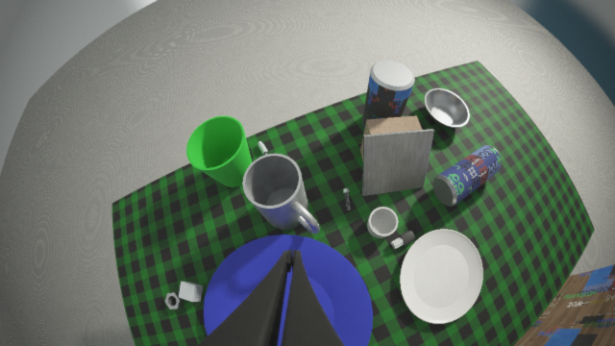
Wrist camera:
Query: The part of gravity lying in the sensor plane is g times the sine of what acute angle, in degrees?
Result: 26°
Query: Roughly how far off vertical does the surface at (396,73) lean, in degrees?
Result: 90°
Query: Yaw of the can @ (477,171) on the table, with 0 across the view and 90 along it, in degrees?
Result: 25°
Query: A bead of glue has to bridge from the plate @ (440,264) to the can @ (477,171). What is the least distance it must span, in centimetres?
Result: 3.5 centimeters
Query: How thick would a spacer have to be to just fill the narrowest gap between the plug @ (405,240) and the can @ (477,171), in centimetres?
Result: 7.1 centimeters
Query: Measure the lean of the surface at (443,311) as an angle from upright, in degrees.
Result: 73°
